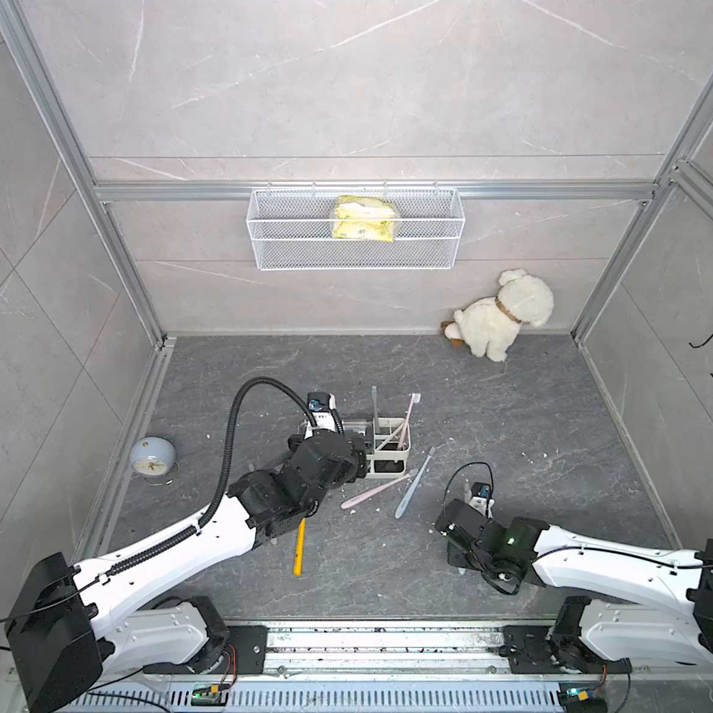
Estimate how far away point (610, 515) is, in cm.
90.9
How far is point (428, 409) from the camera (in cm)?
107.7
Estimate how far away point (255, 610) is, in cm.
79.7
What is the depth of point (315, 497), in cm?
59.1
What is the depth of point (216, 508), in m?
0.511
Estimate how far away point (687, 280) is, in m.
0.878
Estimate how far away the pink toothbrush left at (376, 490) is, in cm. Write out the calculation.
Edge pixels: (339, 508), (412, 471)
True size ≈ 17.5 cm
Size in pixels = √((412 − 339)² + (508 − 471)²) = 82 px
Focal length ≈ 440 px
Depth = focal length × true size ÷ size in pixels = 440 × 17.5 ÷ 82 = 93.9 cm
